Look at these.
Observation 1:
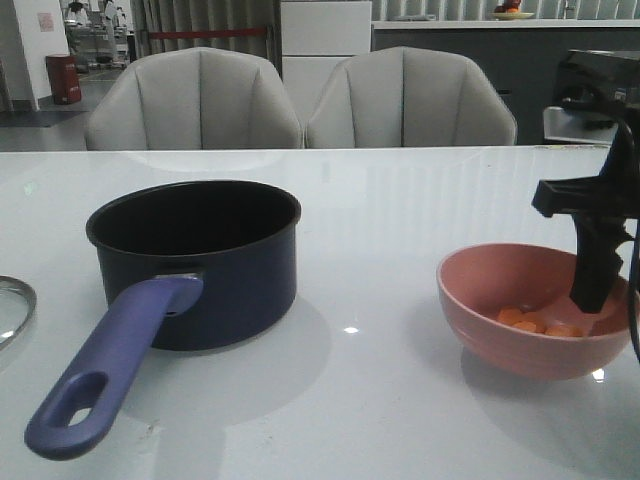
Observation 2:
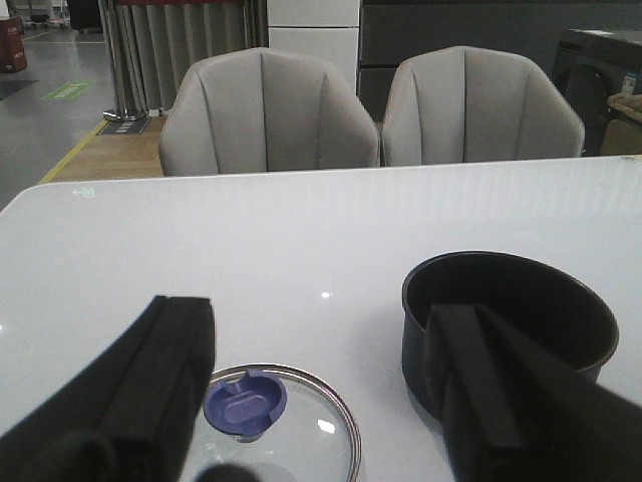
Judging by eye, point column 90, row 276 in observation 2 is 0.613 metres from the camera.
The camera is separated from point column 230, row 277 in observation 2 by 0.610 metres.
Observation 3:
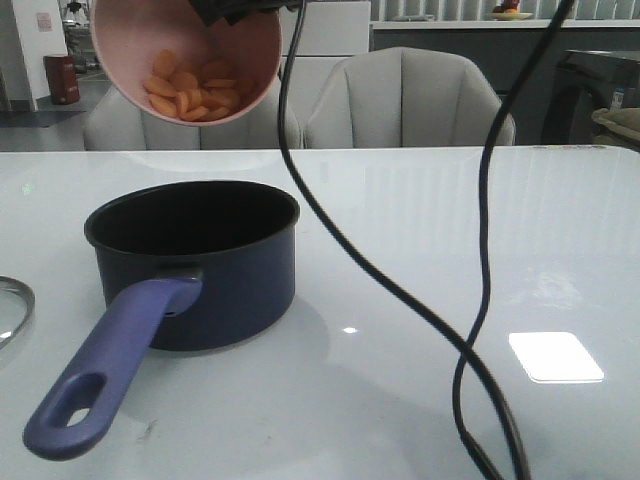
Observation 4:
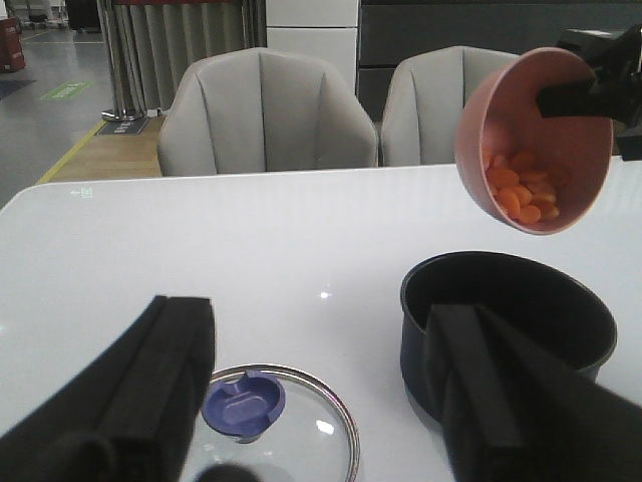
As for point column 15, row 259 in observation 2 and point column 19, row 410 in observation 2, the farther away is point column 15, row 259 in observation 2.
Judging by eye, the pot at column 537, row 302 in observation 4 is 0.470 metres from the camera.
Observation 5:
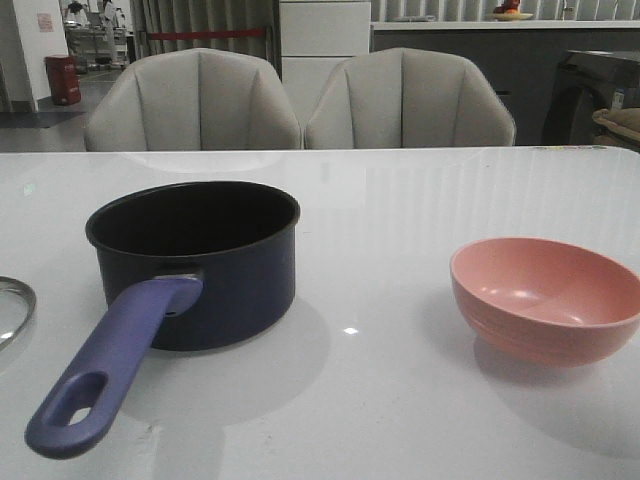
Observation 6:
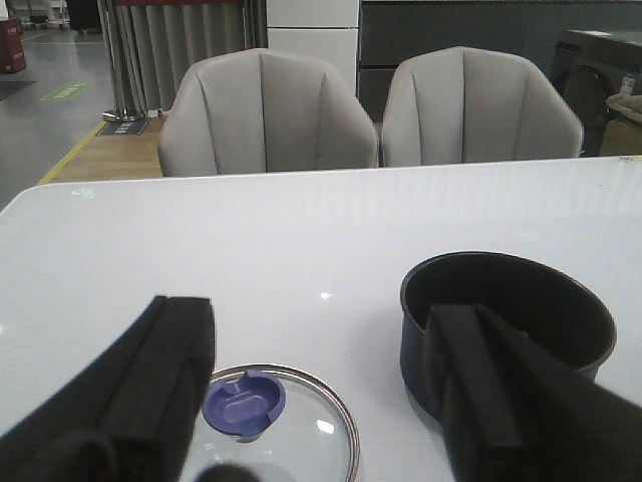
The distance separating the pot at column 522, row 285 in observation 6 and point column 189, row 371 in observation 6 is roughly 0.444 metres.
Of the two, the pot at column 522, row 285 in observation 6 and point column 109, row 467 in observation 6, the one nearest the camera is point column 109, row 467 in observation 6.
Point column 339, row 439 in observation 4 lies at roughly 0.401 metres from the camera.
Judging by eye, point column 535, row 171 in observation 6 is 0.930 metres from the camera.
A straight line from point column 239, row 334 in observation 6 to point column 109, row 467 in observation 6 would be 0.454 metres long.
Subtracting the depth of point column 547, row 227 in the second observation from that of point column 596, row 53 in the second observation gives 1.304 metres.
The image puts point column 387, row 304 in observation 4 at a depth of 0.558 metres.
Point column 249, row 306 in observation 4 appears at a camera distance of 0.556 metres.
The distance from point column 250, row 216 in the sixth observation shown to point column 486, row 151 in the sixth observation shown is 0.730 metres.
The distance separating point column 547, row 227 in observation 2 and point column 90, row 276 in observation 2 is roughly 0.632 metres.
